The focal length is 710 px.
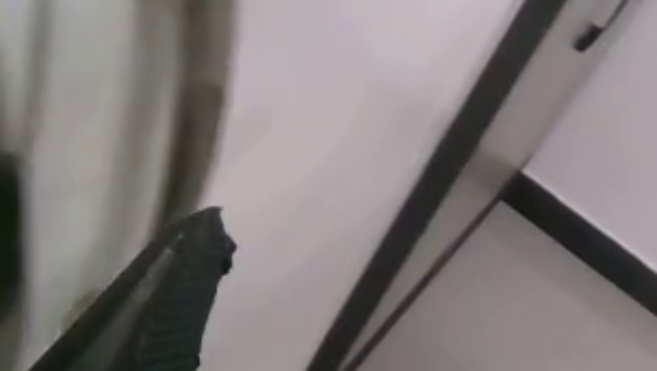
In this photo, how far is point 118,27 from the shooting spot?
17.3 cm

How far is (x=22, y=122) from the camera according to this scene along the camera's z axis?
15.8 cm

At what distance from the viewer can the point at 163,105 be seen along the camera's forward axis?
0.658 ft

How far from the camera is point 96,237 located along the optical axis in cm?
19.9
